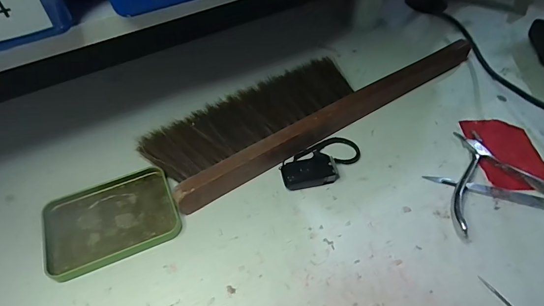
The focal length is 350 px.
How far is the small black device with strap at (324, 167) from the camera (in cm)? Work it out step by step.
Edges: (284, 183), (358, 146)
Actual span across the line of sight ~ 7.4 cm
Apparent span = sqrt((358 - 284)**2 + (183 - 146)**2) = 83 px
Depth = focal length * actual span / apparent span = 350 * 7.4 / 83 = 31.2 cm
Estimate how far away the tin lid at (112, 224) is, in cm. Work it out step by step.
Edges: (43, 248), (175, 202)
Actual span across the line of sight ~ 11.2 cm
Apparent span = sqrt((175 - 43)**2 + (248 - 202)**2) = 140 px
Depth = focal length * actual span / apparent span = 350 * 11.2 / 140 = 28.0 cm
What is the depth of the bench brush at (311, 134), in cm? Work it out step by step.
Edges: (155, 164), (470, 45)
Actual span across the line of sight ~ 34.4 cm
Apparent span = sqrt((470 - 155)**2 + (164 - 45)**2) = 337 px
Depth = focal length * actual span / apparent span = 350 * 34.4 / 337 = 35.7 cm
